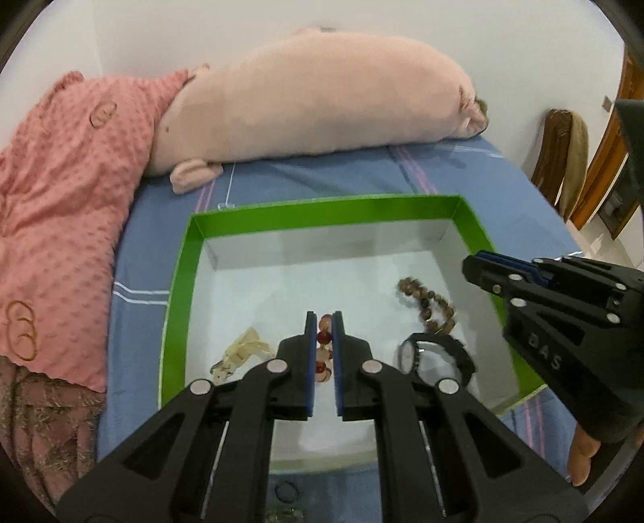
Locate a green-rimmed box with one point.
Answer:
(179, 281)

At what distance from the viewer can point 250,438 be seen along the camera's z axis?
0.045 metres

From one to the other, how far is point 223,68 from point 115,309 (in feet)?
1.323

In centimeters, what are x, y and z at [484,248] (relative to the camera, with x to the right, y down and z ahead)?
(15.4, -0.8, 19.9)

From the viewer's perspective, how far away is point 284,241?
0.241 metres

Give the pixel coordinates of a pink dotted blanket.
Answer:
(60, 193)

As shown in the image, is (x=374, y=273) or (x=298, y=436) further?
(x=374, y=273)

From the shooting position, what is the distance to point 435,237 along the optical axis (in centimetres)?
26.6

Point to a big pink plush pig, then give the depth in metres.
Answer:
(314, 96), 0.299 metres

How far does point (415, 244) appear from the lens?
0.268 m

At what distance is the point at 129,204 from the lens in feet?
0.950

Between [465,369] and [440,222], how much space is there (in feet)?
0.512

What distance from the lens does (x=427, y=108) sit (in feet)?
1.066

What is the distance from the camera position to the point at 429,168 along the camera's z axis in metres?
0.379

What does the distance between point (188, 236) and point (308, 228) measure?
4.40 inches

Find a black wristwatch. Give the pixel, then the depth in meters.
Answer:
[438,354], 0.199 meters

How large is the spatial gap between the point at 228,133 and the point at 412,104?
0.288 meters

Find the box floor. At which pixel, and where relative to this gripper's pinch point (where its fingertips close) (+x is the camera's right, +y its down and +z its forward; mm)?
(362,275), offset (42, -15, 121)

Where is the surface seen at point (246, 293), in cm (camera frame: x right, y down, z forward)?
(-7.5, 3.8, 23.7)

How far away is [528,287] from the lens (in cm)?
8.9

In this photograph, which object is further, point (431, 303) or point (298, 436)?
point (431, 303)
